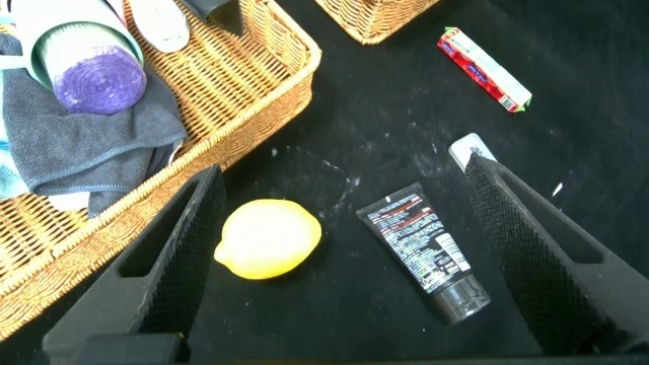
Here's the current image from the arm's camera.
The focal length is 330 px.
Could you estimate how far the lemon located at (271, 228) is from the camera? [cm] Maybe 26.0cm.
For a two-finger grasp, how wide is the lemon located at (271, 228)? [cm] I'd estimate 6.6cm.
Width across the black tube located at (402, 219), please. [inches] About 2.0in across.
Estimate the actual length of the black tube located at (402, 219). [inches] Probably 5.1in.
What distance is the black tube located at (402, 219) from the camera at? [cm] The depth is 31.7cm.
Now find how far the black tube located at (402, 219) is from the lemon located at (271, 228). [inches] About 5.2in.
